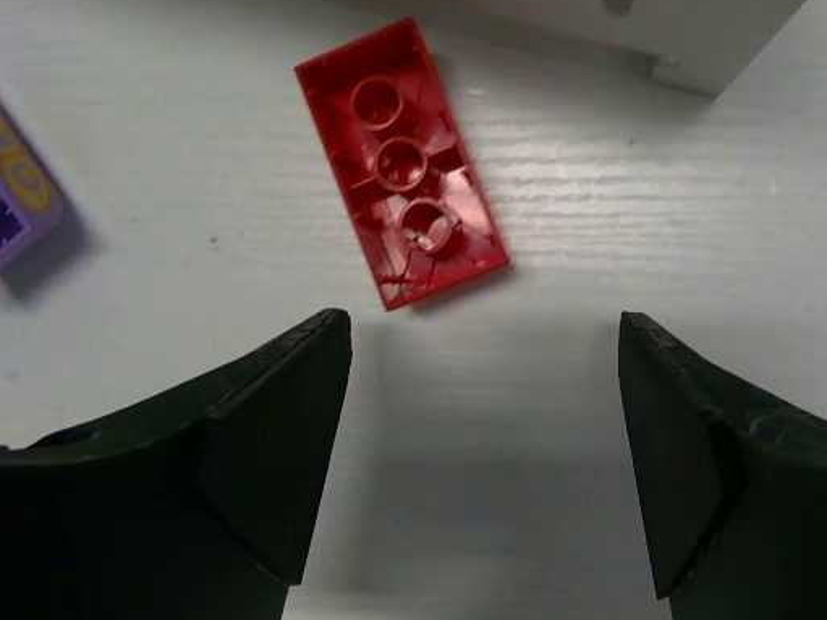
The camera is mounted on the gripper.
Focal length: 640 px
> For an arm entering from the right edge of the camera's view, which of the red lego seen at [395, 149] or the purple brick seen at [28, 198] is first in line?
the red lego
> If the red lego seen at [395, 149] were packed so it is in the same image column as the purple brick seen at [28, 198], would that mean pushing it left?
yes
